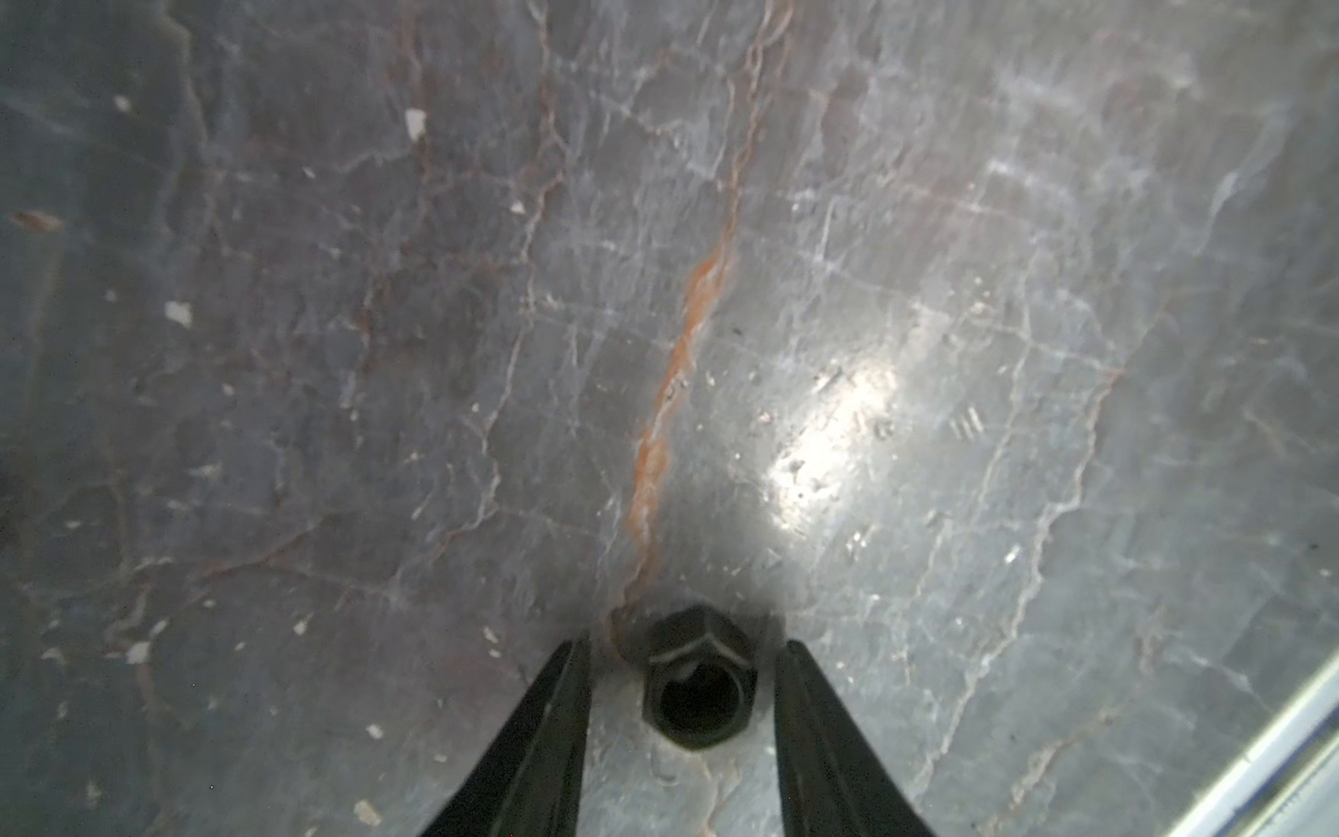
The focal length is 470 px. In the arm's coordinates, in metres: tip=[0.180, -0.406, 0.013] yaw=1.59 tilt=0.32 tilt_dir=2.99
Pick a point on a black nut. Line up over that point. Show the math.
Black nut: pixel (699, 692)
Where the gripper would land: (674, 675)
Gap right in the picture ≈ 0.005 m
Gap up in the picture ≈ -0.001 m
Picture right, in the arm's axes = (cos(yaw), sin(yaw)) = (cos(1.59), sin(1.59)) = (-0.019, 1.000)
Picture up, in the arm's axes = (-sin(yaw), cos(yaw)) = (-1.000, -0.019)
Move = gap right × picture right + gap up × picture up = 0.005 × (-0.019, 1.000) + (-0.001) × (-1.000, -0.019) = (0.001, 0.005) m
Goal = tip + move = (0.180, -0.406) + (0.001, 0.005) = (0.181, -0.401) m
Distance to move = √(0.001² + 0.005²) = 0.005 m
Lined up before the move (within 0.02 m)? 0.005 < 0.02, so yes
